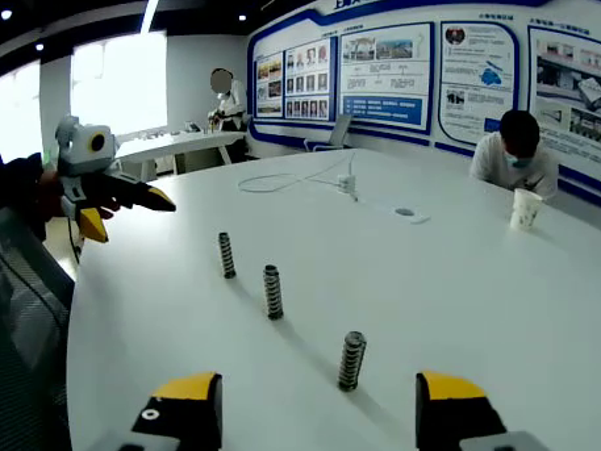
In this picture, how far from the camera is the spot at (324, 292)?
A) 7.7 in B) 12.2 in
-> B)
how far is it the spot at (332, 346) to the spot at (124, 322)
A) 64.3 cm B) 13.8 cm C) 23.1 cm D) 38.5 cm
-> C)
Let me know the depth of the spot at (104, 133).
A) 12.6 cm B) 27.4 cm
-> B)
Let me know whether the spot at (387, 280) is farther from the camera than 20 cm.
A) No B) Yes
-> B)
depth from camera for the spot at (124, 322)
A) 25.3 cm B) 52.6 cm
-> A)
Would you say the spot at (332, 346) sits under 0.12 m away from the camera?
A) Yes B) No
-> B)
